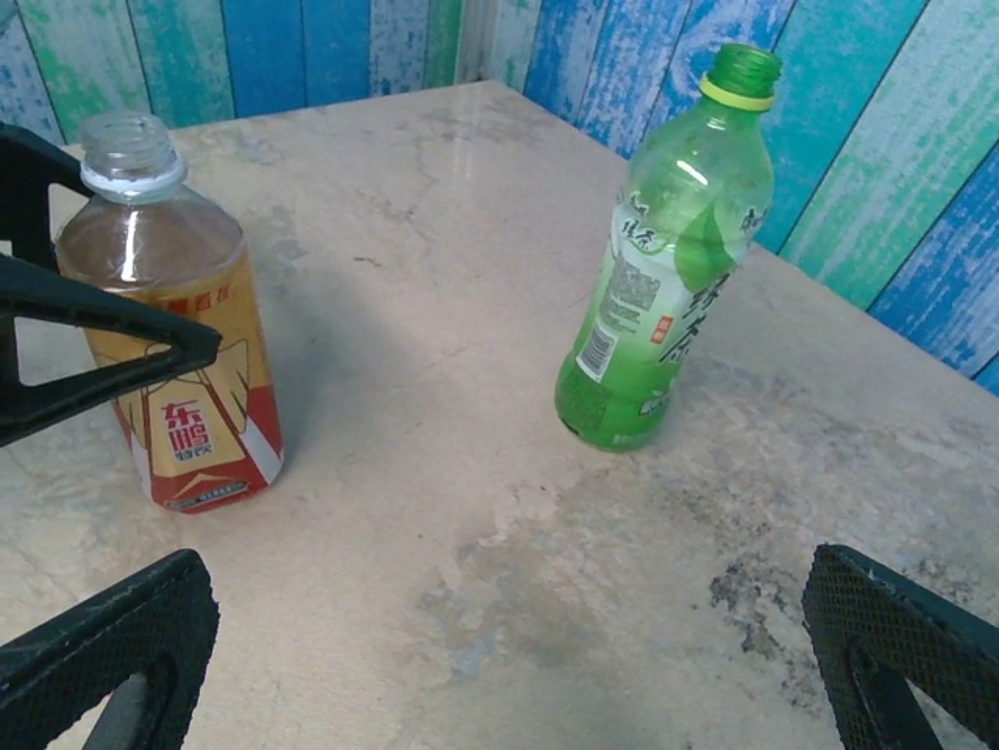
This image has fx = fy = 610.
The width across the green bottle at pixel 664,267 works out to 6.1 cm.
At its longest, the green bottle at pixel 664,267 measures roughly 21.4 cm.
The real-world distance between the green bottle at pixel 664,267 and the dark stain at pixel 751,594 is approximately 17.8 cm.
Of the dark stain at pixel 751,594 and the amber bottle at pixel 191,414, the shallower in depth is the amber bottle.
